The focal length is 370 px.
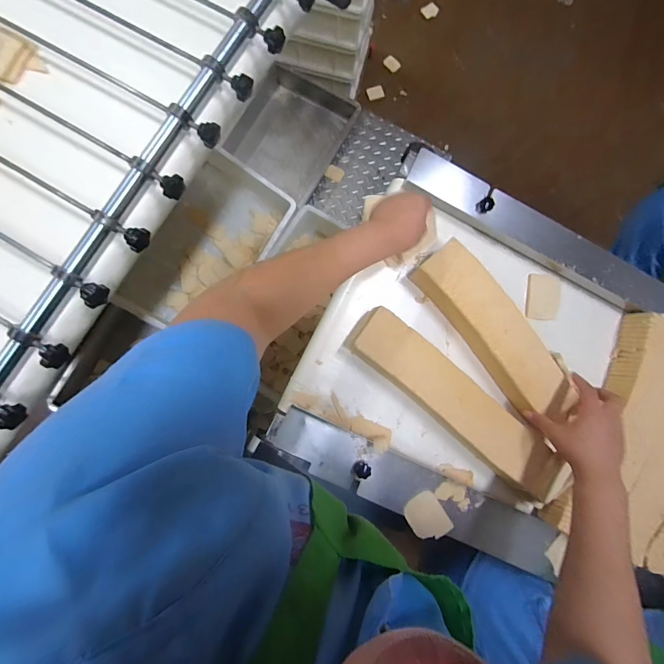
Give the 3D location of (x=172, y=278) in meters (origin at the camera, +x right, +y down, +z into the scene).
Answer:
(-0.603, -0.203, 1.391)

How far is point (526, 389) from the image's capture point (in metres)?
0.565

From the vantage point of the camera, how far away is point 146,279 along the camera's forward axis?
4.403 feet

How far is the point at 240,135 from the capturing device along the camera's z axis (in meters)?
1.472

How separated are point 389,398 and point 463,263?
0.240m

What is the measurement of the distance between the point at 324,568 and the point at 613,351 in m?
0.648

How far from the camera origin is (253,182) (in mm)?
1431

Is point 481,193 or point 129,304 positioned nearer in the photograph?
point 481,193

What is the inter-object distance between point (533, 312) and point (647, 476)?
0.301m

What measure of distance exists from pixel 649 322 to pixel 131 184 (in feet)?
2.709

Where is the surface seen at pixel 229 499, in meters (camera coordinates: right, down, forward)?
(-0.046, 0.075, 0.164)

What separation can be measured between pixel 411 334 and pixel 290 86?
148.3 cm

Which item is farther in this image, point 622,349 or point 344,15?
point 344,15

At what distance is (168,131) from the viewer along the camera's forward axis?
535 mm

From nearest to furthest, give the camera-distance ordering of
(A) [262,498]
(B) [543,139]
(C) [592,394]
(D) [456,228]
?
1. (A) [262,498]
2. (C) [592,394]
3. (D) [456,228]
4. (B) [543,139]

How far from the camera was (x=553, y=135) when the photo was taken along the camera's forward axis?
1.736 m

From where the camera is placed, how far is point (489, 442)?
0.545 meters

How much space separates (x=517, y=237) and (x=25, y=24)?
879mm

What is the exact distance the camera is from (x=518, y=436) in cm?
54.4

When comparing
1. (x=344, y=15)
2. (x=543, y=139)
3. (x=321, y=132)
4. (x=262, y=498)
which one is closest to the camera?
(x=262, y=498)

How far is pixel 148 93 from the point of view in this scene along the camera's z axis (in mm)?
643

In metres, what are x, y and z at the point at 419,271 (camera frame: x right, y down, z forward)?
(0.136, -0.094, 0.572)

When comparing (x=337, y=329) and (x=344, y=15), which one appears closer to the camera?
(x=337, y=329)
